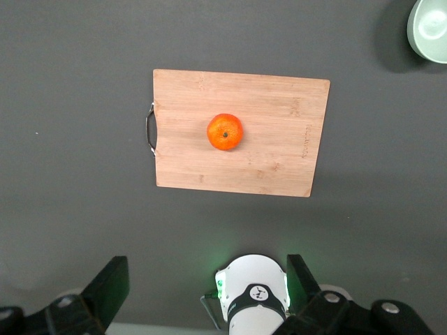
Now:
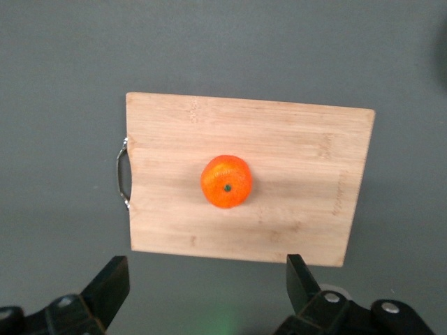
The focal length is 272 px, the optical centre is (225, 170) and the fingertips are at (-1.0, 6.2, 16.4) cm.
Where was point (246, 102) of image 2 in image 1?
[239, 75]
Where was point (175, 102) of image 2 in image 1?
[188, 76]
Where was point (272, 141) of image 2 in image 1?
[257, 103]
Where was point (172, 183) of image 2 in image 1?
[186, 135]
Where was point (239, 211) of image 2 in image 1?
[234, 155]
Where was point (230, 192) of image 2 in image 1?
[227, 137]
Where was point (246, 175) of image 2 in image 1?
[239, 127]
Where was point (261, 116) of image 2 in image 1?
[249, 86]
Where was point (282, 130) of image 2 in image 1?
[264, 96]
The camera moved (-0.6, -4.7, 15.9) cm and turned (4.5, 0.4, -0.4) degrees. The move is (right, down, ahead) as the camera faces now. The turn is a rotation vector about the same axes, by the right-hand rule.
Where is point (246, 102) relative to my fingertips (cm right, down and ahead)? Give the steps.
Match in image 1: (239, 75)
Lens distortion: small
Without the rotation = (239, 75) rotated by (-4.5, -0.4, 0.4) degrees = (237, 98)
Shift in x = 237 - 246 = -9 px, too small to triangulate
Estimated depth ≈ 35.9 cm
Right of the camera = (x - centre x) × depth / focal length = (246 - 225) × 35.9 / 272 = 2.8 cm
Down from the camera = (y - centre y) × depth / focal length = (102 - 170) × 35.9 / 272 = -9.0 cm
Offset = (right, down, depth) - fingertips = (2.8, -9.0, 35.9) - (-1.0, 6.2, 16.4) = (3.8, -15.2, 19.5) cm
Between the fingers? no
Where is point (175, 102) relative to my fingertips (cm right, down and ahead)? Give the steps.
Match in image 1: (188, 76)
Lens distortion: small, but the shift is too small to rely on once the turn is undone
Estimated depth ≈ 36.2 cm
Right of the camera = (x - centre x) × depth / focal length = (175 - 225) × 36.2 / 272 = -6.7 cm
Down from the camera = (y - centre y) × depth / focal length = (102 - 170) × 36.2 / 272 = -9.1 cm
Offset = (right, down, depth) - fingertips = (-6.7, -9.1, 36.2) - (-1.0, 6.2, 16.4) = (-5.7, -15.3, 19.8) cm
Between the fingers? no
